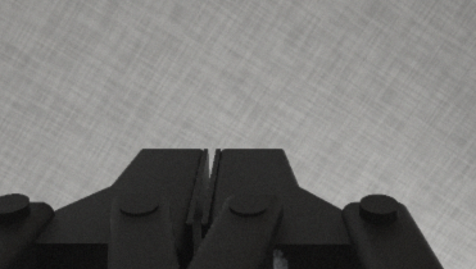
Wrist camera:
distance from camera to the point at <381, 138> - 42.7 centimetres
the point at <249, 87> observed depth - 41.4 centimetres
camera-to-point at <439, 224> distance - 44.5 centimetres
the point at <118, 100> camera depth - 41.2 centimetres
